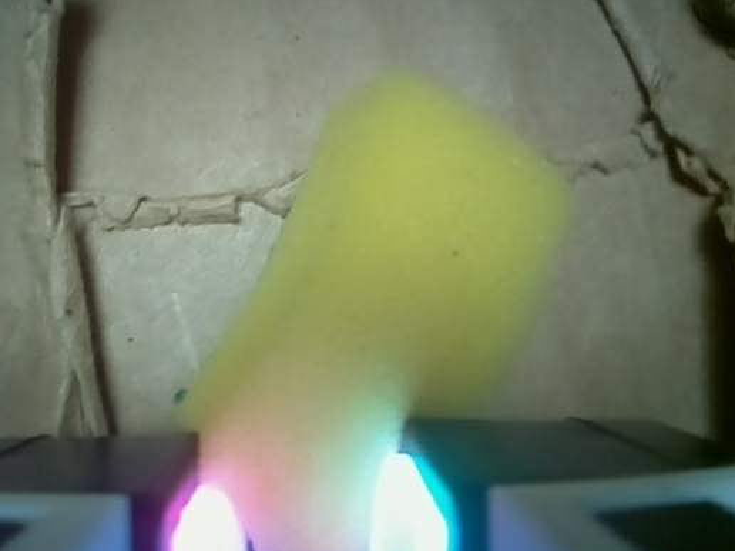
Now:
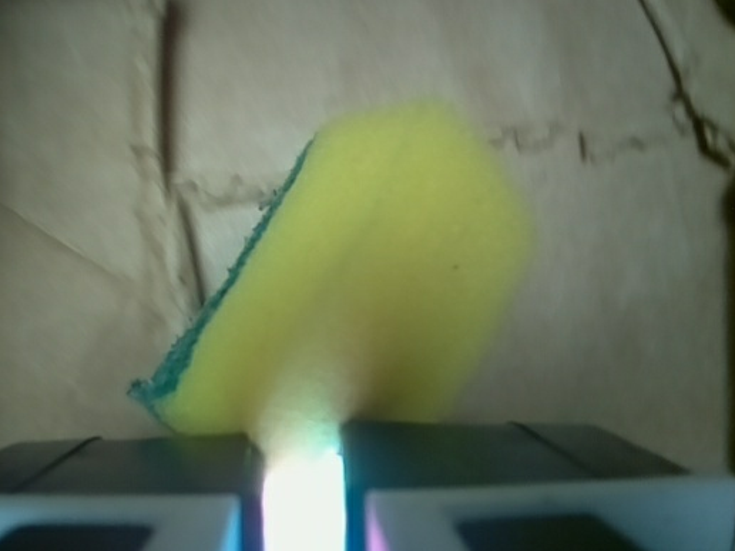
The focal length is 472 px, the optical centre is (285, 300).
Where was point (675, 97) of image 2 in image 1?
[644, 117]
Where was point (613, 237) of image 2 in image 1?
[573, 272]
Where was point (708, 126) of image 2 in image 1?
[681, 148]
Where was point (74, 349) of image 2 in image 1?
out of view
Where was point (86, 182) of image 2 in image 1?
out of view
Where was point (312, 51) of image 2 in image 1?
[235, 60]
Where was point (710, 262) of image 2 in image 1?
[686, 302]
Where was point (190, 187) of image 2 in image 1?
[88, 207]
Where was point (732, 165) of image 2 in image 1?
[710, 192]
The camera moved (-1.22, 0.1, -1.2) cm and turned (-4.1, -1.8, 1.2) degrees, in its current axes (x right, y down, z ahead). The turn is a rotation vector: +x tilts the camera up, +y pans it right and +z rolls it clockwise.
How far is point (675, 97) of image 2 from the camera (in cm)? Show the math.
In image 1: (644, 117)
Lens distortion: too large to triangulate
Depth: about 8.6 cm
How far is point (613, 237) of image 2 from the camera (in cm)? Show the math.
In image 1: (573, 272)
Lens distortion: too large to triangulate
Depth: about 8.7 cm
